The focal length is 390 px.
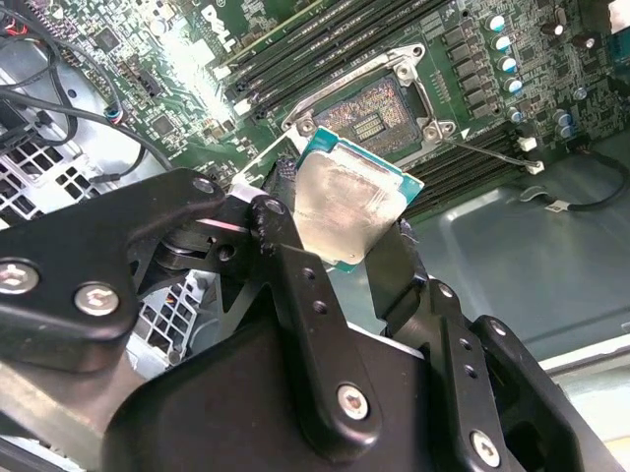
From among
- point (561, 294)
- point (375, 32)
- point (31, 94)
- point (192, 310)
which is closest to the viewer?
point (561, 294)

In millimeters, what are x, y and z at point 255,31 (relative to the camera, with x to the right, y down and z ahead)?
(-35, -122, 234)

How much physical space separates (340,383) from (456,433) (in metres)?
0.02

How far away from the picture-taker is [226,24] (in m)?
0.23

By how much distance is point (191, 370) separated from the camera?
2.42 inches

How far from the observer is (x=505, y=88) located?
0.25 meters

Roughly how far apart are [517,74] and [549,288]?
0.442 ft

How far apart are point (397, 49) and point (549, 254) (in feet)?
0.51

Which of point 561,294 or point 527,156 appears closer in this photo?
point 561,294

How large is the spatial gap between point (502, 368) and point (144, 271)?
0.305ft

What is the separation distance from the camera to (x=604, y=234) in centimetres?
22.1

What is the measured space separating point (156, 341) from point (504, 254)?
0.26 meters

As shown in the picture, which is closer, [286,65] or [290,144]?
[286,65]

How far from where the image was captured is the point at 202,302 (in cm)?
35.9

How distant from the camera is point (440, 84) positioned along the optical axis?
24.9 cm

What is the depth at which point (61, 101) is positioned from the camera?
0.25 meters

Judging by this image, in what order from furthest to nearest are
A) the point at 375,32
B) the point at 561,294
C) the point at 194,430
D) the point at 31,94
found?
the point at 31,94 → the point at 375,32 → the point at 561,294 → the point at 194,430

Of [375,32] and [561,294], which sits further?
[375,32]

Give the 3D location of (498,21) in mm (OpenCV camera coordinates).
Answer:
(107, -123, 223)

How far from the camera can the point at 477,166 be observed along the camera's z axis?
280 mm

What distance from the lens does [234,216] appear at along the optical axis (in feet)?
0.36

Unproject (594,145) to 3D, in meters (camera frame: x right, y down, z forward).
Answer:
(0.196, -0.062, 0.270)
